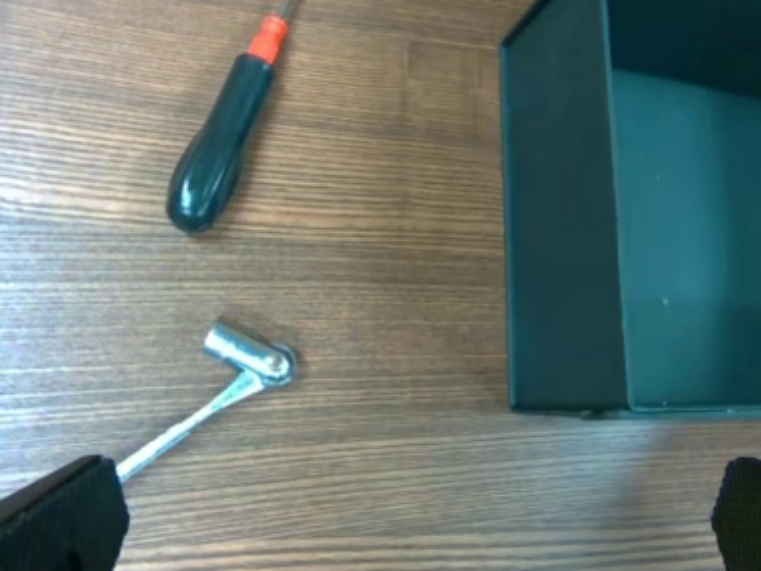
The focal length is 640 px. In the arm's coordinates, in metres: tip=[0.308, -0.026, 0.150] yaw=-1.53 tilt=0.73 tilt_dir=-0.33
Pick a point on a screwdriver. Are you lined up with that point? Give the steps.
Screwdriver: at (208, 171)
Going straight down, the gripper lands at: (290, 432)
Offset right in the image: about -0.038 m
Offset up in the image: about 0.096 m
Image right, in the arm's axes = (cos(yaw), sin(yaw)) = (cos(-1.53), sin(-1.53)) = (0.041, -0.999)
Image up, in the arm's axes = (-sin(yaw), cos(yaw)) = (0.999, 0.041)
Move = offset right * image right + offset up * image up = -0.038 * (0.041, -0.999) + 0.096 * (0.999, 0.041) = (0.094, 0.042) m
Target = tip + move = (0.308, -0.026) + (0.094, 0.042) = (0.402, 0.016) m
Length of the move = sqrt(0.094^2 + 0.042^2) = 0.103 m
Lined up (within 0.02 m)? 0.103 >= 0.02, so no
